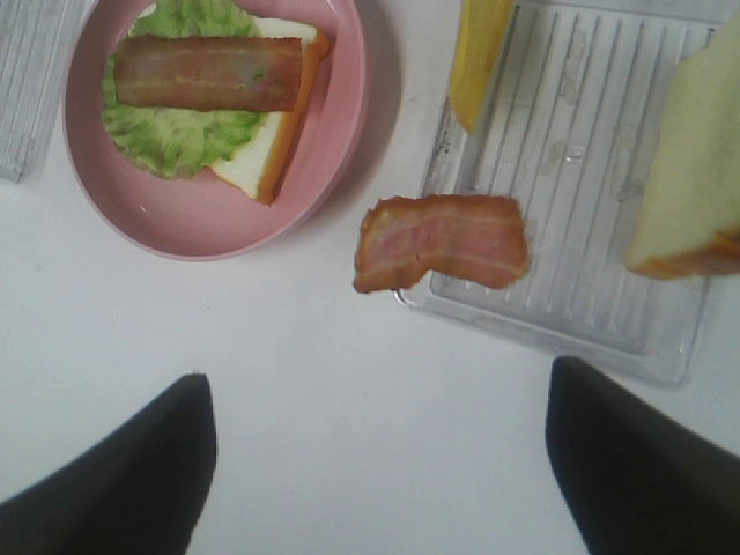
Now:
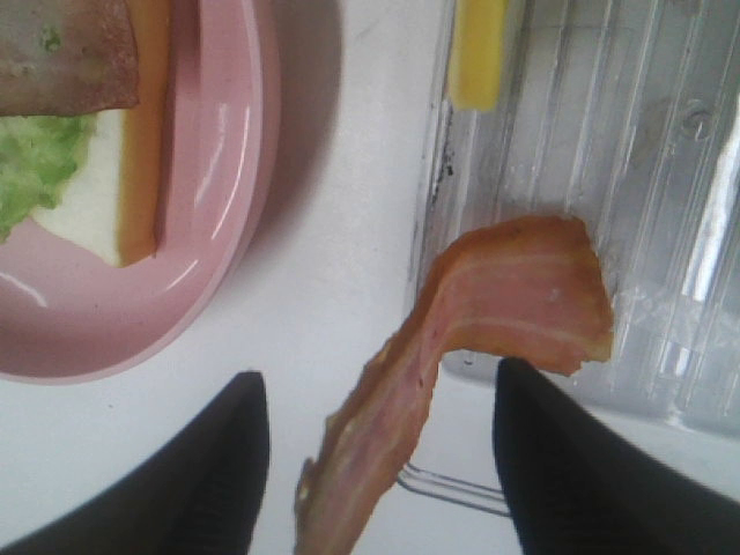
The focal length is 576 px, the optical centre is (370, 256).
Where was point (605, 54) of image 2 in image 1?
[531, 119]
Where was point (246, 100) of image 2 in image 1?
[346, 120]
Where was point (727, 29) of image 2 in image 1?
[590, 112]
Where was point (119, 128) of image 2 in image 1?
[278, 123]
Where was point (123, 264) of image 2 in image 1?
[257, 198]
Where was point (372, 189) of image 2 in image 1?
[404, 178]
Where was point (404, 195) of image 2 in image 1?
[420, 183]
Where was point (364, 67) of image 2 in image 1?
[410, 115]
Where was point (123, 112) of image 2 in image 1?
[283, 114]
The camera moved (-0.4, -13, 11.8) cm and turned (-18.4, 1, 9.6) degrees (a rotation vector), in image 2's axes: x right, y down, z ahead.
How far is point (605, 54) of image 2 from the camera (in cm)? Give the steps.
Match in image 1: (531, 119)
Lens distortion: small
Without the rotation = (531, 119) rotated by (18.4, -1, -9.6) degrees = (498, -129)
Disparity in y = -129 - 54 = -183 px
Pixels from centre = -129 - 256 = -385 px
Depth = (focal length * move down - pixels from centre * move ahead) / disparity = (576 * (-13) - (-385) * 11.8) / (-183) = (-7488 - (-4543)) / (-183) = -2945 / (-183) = 16.1 cm
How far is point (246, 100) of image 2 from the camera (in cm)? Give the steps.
Match in image 1: (346, 120)
Lens distortion: small
Without the rotation = (346, 120) rotated by (18.4, -1, -9.6) degrees = (289, -91)
Disparity in y = -91 - 100 = -191 px
Pixels from centre = -91 - 256 = -347 px
Depth = (focal length * move down - pixels from centre * move ahead) / disparity = (576 * (-13) - (-347) * 11.8) / (-191) = (-7488 - (-4094.6)) / (-191) = -3393.4 / (-191) = 17.8 cm
